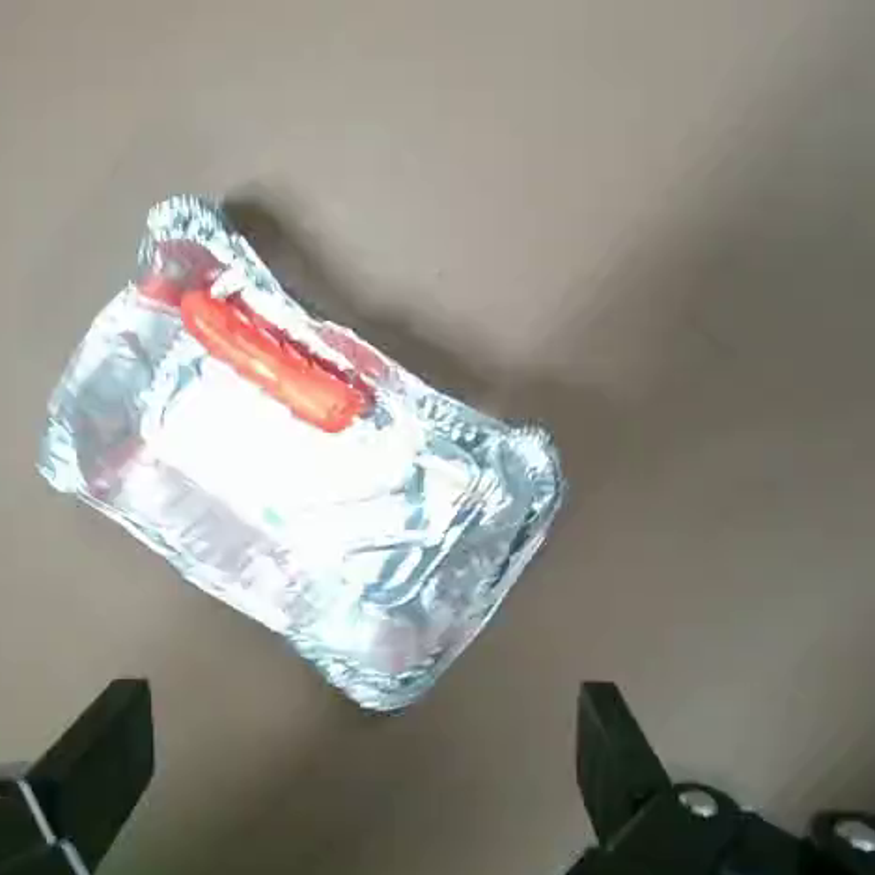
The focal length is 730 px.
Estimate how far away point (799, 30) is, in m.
0.299
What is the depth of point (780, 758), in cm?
37.8
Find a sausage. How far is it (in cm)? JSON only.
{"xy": [275, 359], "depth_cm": 33.7}
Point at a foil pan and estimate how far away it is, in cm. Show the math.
Position in the image: (452, 543)
Edges: (94, 320), (500, 602)
Apparent span = √((500 - 94)² + (602 - 320)²) = 494 px
Real span ≈ 23.4 cm
Depth = focal length · real span / apparent span = 730 · 23.4 / 494 = 34.6 cm
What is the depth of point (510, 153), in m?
0.327
